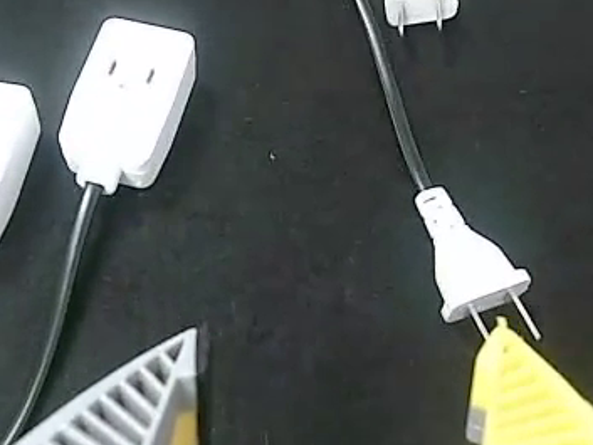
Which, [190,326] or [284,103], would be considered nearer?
[190,326]

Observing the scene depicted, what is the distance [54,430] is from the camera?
9.8 centimetres

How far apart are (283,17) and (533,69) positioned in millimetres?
87

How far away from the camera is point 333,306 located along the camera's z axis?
21.7 cm

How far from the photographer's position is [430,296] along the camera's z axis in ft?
0.73

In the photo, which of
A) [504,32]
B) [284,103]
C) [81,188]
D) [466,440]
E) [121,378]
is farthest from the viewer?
[504,32]

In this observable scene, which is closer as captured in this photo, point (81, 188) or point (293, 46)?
point (81, 188)

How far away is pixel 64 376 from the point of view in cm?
19.8

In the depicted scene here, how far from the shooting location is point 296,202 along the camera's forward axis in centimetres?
23.2

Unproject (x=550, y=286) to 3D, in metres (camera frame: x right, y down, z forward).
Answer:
(0.073, 0.018, 0.228)

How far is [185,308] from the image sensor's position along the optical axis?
21.1 centimetres

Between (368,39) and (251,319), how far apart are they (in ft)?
0.36

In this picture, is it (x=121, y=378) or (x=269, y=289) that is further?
(x=269, y=289)

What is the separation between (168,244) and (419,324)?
75mm

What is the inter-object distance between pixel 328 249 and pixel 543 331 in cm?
6.4

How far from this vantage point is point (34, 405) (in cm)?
19.4

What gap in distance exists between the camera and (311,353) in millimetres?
210

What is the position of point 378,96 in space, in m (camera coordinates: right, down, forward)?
(0.027, -0.042, 0.254)

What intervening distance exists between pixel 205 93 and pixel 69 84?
4.4cm

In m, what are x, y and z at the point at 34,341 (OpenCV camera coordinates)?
(-0.070, 0.032, 0.202)

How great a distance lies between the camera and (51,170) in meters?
0.23

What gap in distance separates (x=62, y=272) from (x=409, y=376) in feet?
0.32

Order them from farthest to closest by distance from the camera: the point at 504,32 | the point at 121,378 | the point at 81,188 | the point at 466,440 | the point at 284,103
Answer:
1. the point at 504,32
2. the point at 284,103
3. the point at 81,188
4. the point at 466,440
5. the point at 121,378
